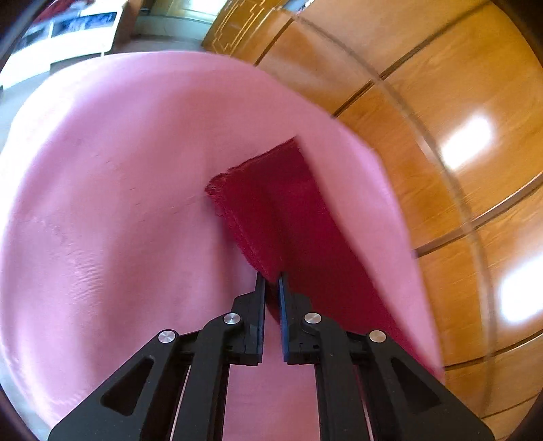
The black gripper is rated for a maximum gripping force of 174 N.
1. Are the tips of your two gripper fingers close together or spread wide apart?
Close together
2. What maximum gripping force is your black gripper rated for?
174 N
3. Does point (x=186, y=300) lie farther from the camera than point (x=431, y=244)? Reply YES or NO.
NO
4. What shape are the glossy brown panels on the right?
Roughly rectangular
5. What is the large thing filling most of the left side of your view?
A piece of pink fabric
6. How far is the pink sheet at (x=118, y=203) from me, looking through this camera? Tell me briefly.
Depth: 4.2 inches.
